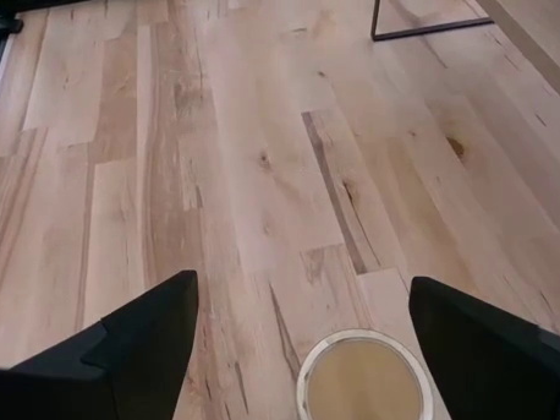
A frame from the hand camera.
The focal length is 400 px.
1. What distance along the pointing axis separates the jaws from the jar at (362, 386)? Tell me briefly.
Something like 4.1 centimeters.
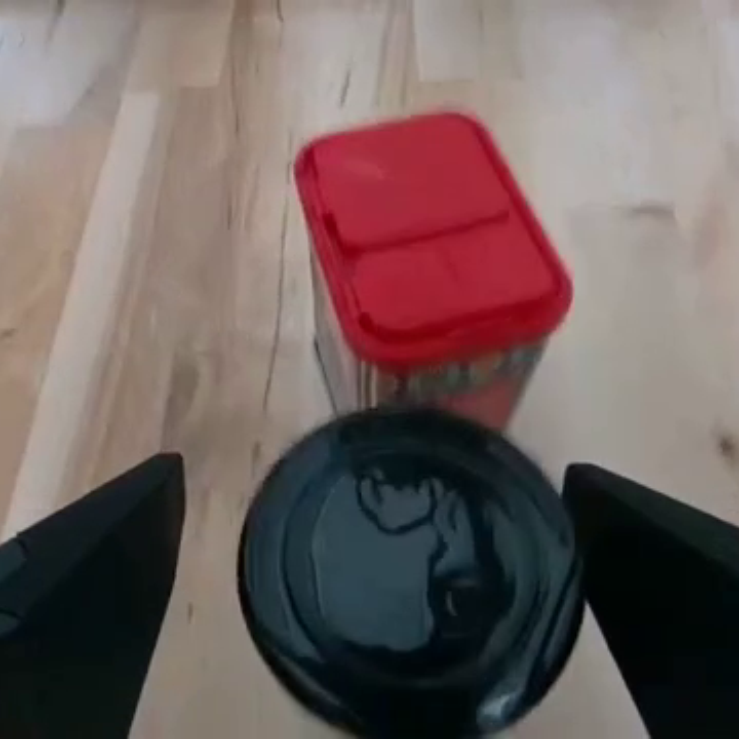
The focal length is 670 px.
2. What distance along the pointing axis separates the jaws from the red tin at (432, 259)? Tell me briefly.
Something like 4.1 centimeters.
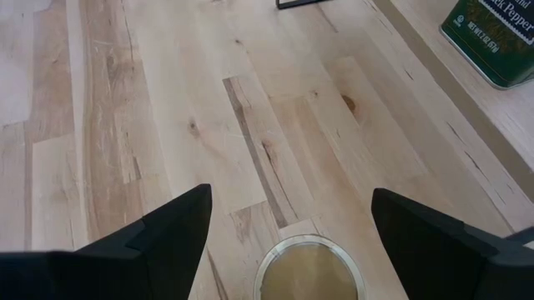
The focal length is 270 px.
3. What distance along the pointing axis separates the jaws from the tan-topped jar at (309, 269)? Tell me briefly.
Something like 1.9 centimeters.
